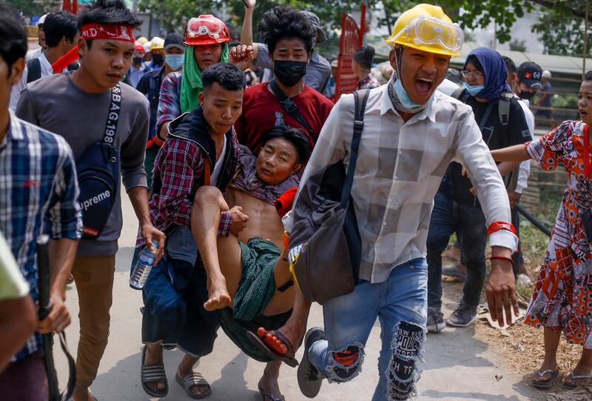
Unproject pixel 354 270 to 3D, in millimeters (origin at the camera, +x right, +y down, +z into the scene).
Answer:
(269, 322, 3607)

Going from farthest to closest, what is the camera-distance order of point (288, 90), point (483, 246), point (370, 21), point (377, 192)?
point (370, 21) → point (483, 246) → point (288, 90) → point (377, 192)

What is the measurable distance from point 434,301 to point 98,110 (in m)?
3.38

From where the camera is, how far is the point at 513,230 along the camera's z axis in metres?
3.32

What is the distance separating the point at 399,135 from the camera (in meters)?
3.54

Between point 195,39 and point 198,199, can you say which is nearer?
point 198,199

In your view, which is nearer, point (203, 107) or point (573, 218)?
point (203, 107)

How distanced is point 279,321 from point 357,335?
2.20ft

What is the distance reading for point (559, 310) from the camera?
516 centimetres

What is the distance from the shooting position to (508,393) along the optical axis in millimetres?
5082

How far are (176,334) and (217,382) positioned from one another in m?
0.66

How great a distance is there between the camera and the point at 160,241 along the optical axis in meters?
3.80

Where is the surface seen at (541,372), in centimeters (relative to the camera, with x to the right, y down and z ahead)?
(164, 115, 522)

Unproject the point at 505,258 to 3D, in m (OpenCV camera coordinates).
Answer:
(0.86, 0.24, 3.21)

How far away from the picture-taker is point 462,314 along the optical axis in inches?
249

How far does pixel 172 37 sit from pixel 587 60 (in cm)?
1614

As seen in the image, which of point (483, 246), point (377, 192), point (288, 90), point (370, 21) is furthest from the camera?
point (370, 21)

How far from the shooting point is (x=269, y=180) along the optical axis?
14.4 feet

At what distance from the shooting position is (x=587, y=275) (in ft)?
16.4

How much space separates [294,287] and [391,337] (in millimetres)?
688

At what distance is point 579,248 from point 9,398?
3.74m

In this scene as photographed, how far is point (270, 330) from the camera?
3895 millimetres

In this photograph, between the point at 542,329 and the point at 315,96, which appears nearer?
the point at 315,96
